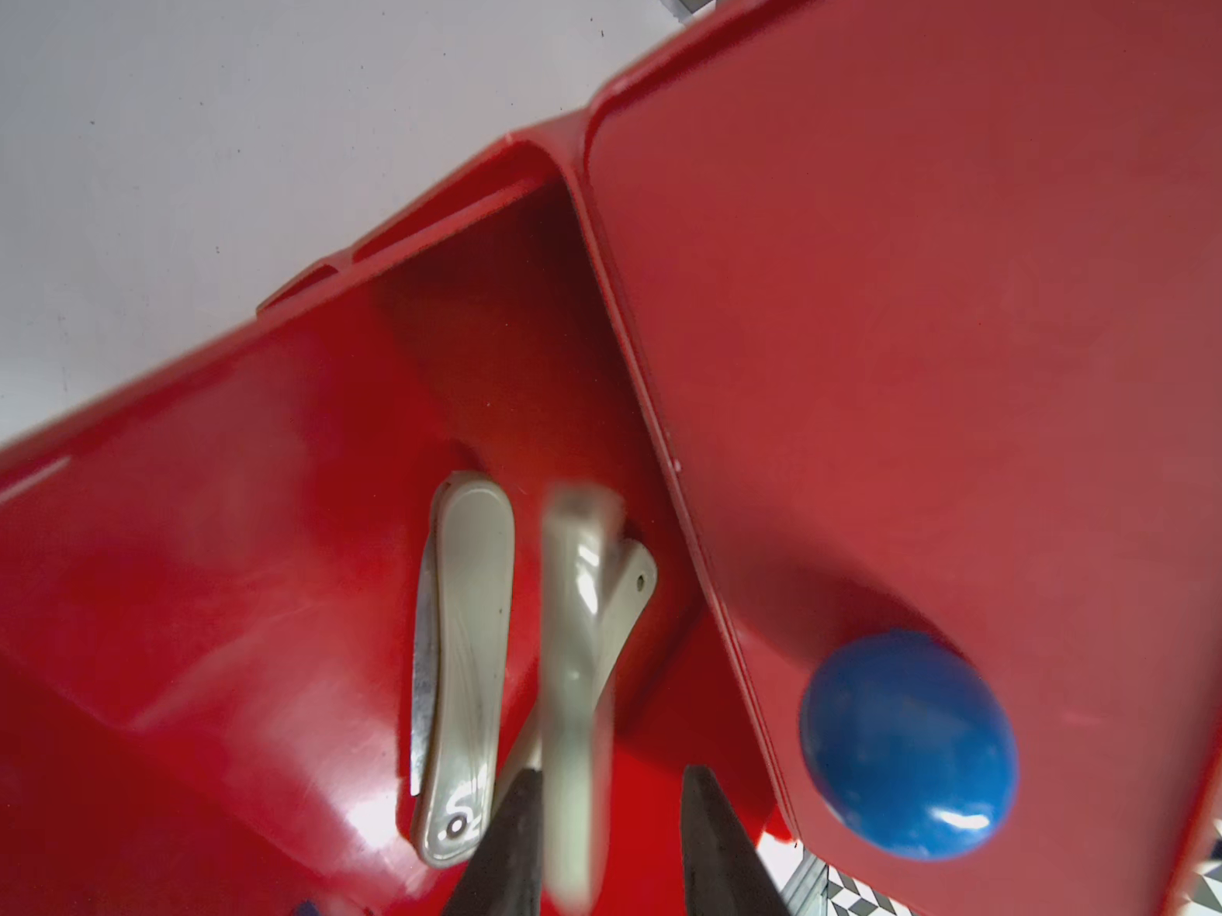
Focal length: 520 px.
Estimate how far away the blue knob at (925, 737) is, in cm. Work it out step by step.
Actual size ≈ 3.0 cm
Edge pixels: (826, 801), (993, 694)
Size in pixels = √((993 − 826)² + (801 − 694)²) = 198 px
Distance from the camera = focal length × actual size ÷ size in pixels = 520 × 3.0 ÷ 198 = 7.9 cm
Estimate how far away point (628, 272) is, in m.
0.075
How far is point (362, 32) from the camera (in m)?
0.194
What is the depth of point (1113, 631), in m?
0.068
